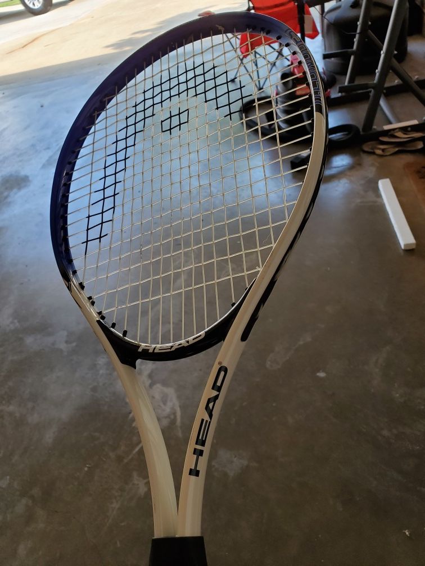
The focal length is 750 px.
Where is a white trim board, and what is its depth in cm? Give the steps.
Pixel: (397, 215)
Edges: (381, 179), (410, 249)
Apparent size = sqrt((410 - 381)^2 + (249 - 179)^2) = 76 px
Actual size: about 27.0 cm
Distance = focal length * actual size / apparent size = 750 * 27.0 / 76 = 266.4 cm
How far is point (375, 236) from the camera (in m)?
2.64
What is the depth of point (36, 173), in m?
3.51
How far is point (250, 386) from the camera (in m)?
2.27
